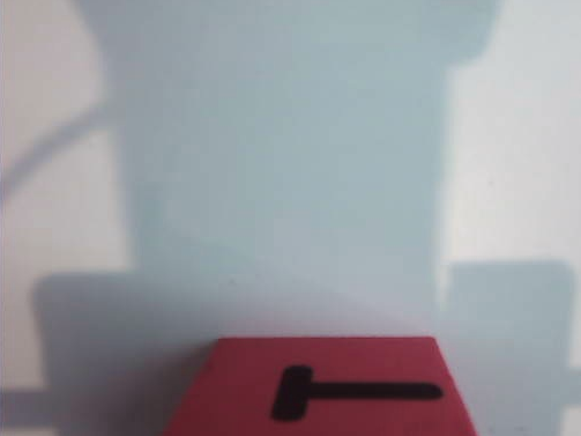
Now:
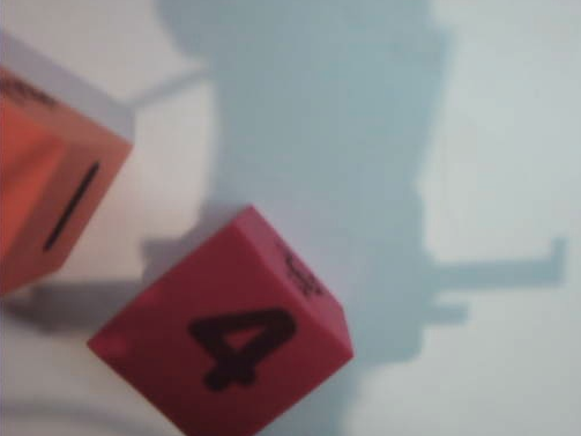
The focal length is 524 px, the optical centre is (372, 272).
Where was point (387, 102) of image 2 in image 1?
out of view
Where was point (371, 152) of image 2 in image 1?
out of view
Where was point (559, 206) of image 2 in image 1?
out of view
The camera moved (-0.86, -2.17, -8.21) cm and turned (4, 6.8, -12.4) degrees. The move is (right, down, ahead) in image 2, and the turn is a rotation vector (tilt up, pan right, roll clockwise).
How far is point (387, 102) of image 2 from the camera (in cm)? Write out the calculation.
Match in image 1: out of view, so can't triangulate
Depth ≈ 18.5 cm
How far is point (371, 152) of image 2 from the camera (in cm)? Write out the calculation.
Match in image 1: out of view, so can't triangulate
Depth ≈ 18.7 cm
